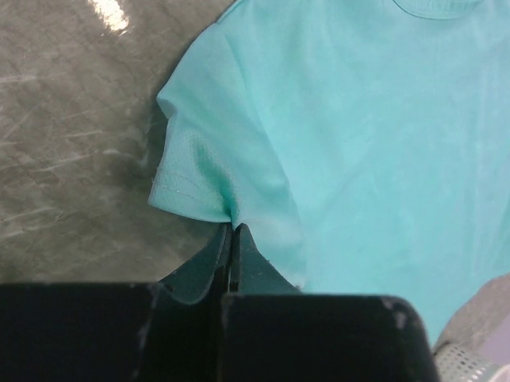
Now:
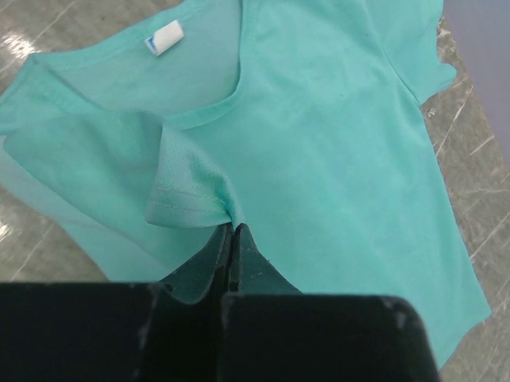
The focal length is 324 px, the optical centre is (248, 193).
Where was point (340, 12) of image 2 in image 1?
out of view
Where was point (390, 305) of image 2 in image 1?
on the gripper
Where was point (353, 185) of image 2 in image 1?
[492, 126]
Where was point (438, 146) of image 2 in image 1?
out of view
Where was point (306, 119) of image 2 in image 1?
[496, 48]
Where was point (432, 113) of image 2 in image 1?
out of view
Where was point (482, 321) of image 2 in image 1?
[499, 278]
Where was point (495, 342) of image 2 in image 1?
[497, 297]
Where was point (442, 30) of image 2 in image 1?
out of view
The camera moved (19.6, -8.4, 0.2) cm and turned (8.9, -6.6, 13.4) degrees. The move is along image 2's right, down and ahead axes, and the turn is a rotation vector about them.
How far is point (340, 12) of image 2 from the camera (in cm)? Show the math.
Match in image 1: out of view, so can't triangulate
Depth ≈ 31.9 cm
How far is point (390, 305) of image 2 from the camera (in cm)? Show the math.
Match in image 1: it moves with the camera, so can't triangulate
Depth ≈ 3.3 cm
